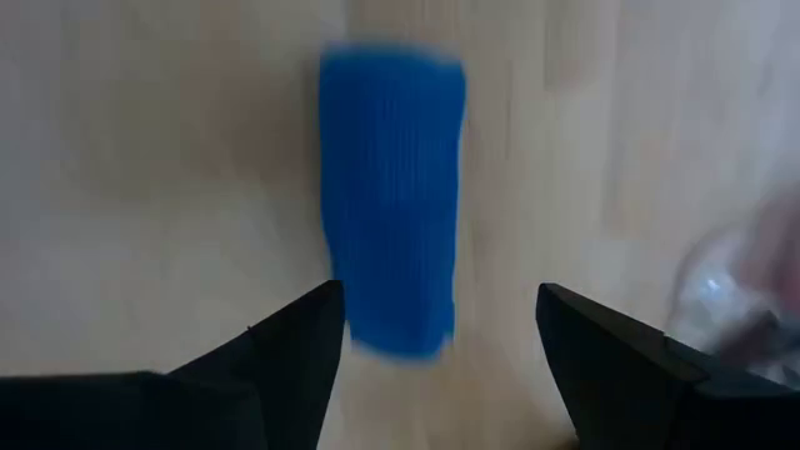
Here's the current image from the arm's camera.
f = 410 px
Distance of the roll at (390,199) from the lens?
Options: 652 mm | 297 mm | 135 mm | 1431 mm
135 mm
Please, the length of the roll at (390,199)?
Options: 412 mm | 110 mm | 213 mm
110 mm
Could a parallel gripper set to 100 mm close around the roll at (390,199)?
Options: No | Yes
Yes
